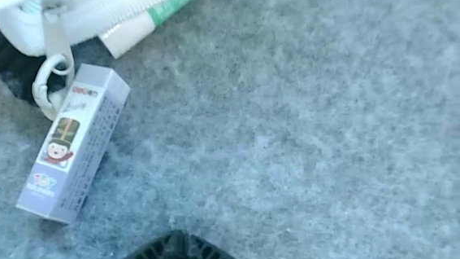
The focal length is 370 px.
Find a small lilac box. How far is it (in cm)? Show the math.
Position in the image: (74, 143)
Edge pixels: (43, 216), (110, 68)
Size in the image = √((110 − 43)² + (216 − 68)²) = 162 px
Real size ≈ 5.9 cm
Depth = focal length × real size ÷ size in the image = 370 × 5.9 ÷ 162 = 13.5 cm
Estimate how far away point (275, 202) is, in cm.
13.9
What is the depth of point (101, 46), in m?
0.159
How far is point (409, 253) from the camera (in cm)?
13.4
